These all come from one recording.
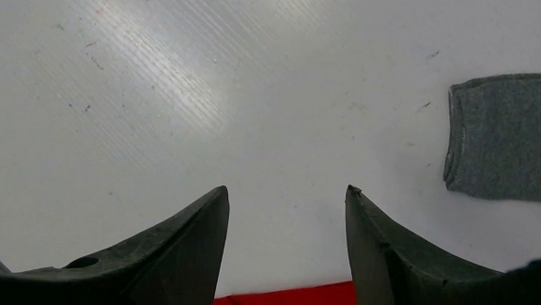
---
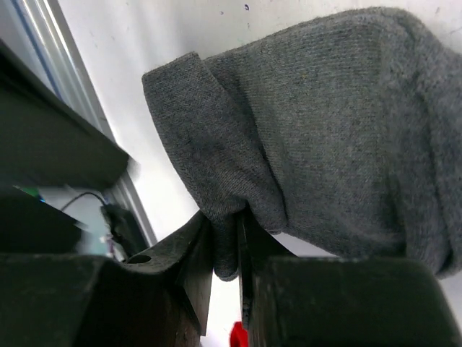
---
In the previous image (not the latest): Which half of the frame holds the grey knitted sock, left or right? right
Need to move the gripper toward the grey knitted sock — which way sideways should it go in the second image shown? right
